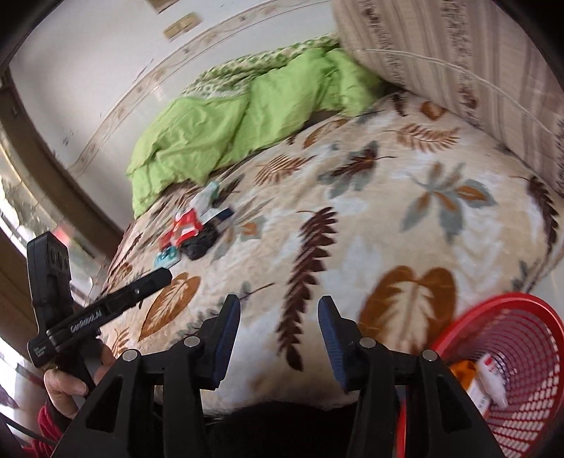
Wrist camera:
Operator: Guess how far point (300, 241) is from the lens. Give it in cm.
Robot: The camera is 31.1 cm from point (300, 241).
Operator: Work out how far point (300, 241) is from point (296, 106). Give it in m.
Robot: approx 0.497 m
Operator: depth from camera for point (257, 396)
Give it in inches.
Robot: The camera is 8.0 in from point (257, 396).
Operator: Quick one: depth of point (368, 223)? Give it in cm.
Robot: Maybe 26.6 cm.
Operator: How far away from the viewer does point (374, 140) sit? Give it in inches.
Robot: Roughly 15.6 in from the viewpoint.
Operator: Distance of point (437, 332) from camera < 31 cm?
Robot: yes
